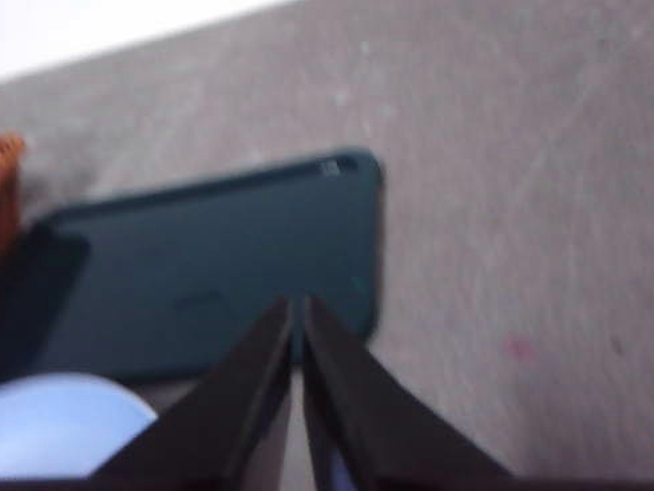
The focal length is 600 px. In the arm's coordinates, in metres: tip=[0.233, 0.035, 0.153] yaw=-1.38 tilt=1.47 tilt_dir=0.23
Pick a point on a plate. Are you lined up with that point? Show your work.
Plate: at (15, 431)
Where the gripper would land, going straight down: below the image
Error right in the image ≈ -0.182 m
Error up in the image ≈ 0.104 m
Image right, in the arm's axes = (cos(yaw), sin(yaw)) = (cos(-1.38), sin(-1.38)) = (0.190, -0.982)
Image up, in the arm's axes = (-sin(yaw), cos(yaw)) = (0.982, 0.190)
Move = error right × image right + error up × image up = -0.182 × (0.190, -0.982) + 0.104 × (0.982, 0.190) = (0.068, 0.198) m
Target = tip + move = (0.233, 0.035) + (0.068, 0.198) = (0.301, 0.233) m
Length of the move = √(0.068² + 0.198²) = 0.209 m
Lined up (within 0.02 m)? 0.209 ≥ 0.02, so no
